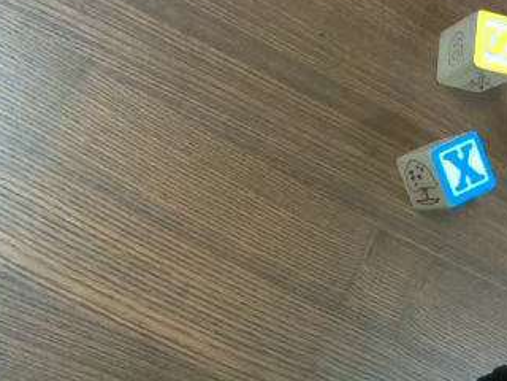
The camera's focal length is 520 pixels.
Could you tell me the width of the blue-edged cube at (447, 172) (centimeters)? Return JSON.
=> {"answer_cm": 4.1}
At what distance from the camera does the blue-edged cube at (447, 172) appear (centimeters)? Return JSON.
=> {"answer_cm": 24.6}
